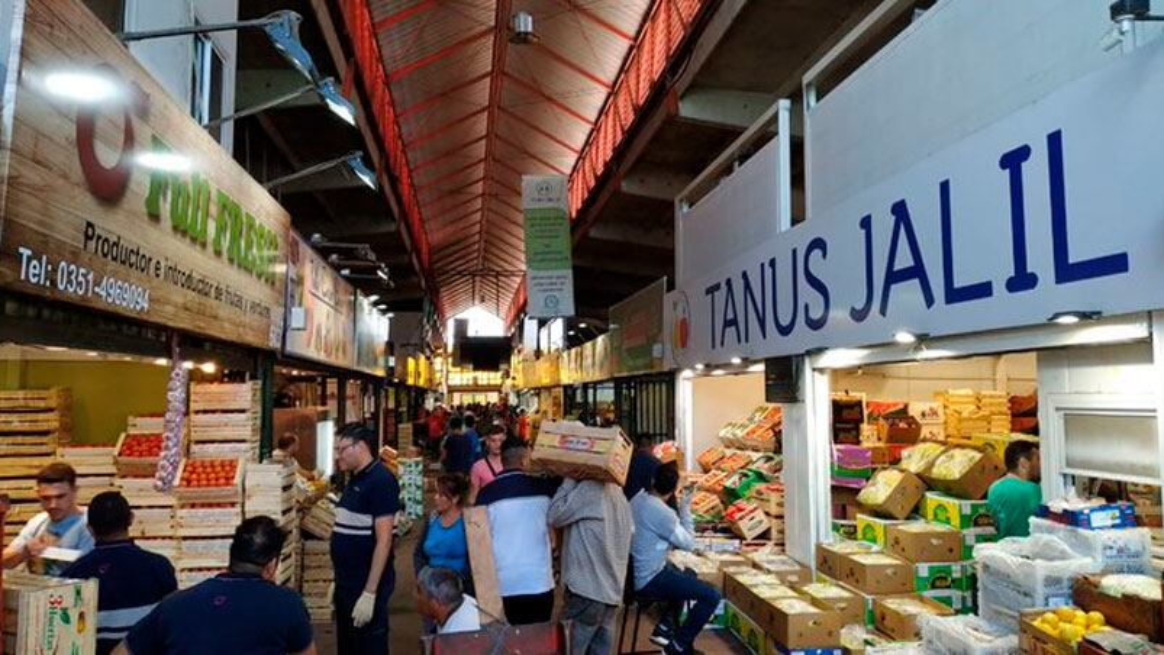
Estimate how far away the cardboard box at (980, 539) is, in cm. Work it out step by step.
Edge pixels: (963, 538), (998, 538)
Physical size ≈ 27.2 cm
Size in pixels = 998 − 963 = 35 px
Focal length ≈ 830 px
Depth = focal length × physical size ÷ size in pixels = 830 × 27.2 ÷ 35 = 645.0 cm
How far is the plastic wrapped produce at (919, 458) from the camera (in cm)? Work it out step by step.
Edge pixels: (901, 451), (944, 451)
Physical size ≈ 37.0 cm
Size in pixels = 944 − 901 = 43 px
Depth = focal length × physical size ÷ size in pixels = 830 × 37.0 ÷ 43 = 714.2 cm
